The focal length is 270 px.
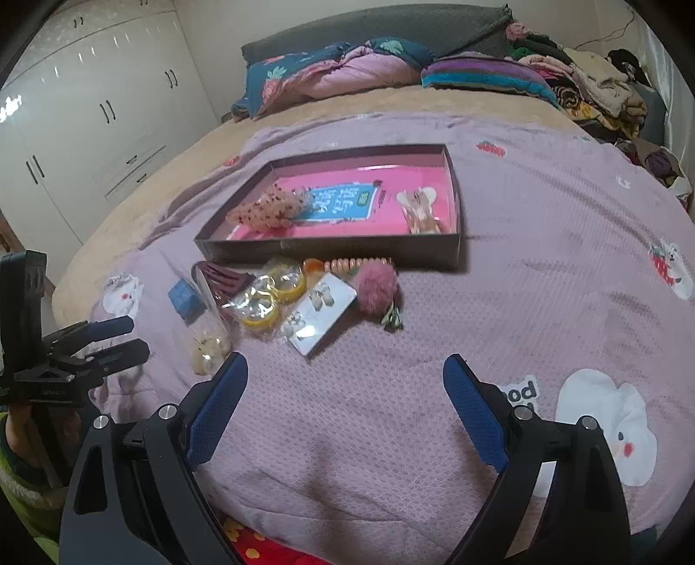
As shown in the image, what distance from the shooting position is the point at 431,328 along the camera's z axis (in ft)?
0.634

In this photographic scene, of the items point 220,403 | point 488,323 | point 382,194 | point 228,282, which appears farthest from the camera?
point 382,194

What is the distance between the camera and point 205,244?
28.8 centimetres

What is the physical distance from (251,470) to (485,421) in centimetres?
16.9

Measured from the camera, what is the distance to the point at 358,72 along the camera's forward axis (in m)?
0.977

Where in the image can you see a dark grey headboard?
[391, 21]

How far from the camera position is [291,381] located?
0.190m

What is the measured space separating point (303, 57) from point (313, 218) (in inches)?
50.39

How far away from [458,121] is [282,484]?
27.09 inches

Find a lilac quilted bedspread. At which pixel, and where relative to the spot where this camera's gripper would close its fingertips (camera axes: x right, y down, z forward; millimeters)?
(542, 226), offset (215, -101, 99)

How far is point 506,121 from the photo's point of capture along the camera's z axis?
479mm

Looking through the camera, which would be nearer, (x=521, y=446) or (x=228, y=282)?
(x=521, y=446)

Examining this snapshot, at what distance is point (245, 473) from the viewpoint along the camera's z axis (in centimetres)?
15.3

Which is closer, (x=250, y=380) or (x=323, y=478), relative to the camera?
(x=323, y=478)

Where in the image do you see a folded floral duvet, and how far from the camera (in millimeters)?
(329, 70), 988 millimeters

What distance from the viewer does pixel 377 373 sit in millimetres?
181

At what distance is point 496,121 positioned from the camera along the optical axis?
1.574ft

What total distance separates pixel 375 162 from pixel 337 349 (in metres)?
0.310

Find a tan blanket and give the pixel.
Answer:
[182, 160]

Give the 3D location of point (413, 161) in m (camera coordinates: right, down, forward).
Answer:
(0.105, -0.189, 0.368)

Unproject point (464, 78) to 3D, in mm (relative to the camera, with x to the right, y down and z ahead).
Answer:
(501, -866, 779)
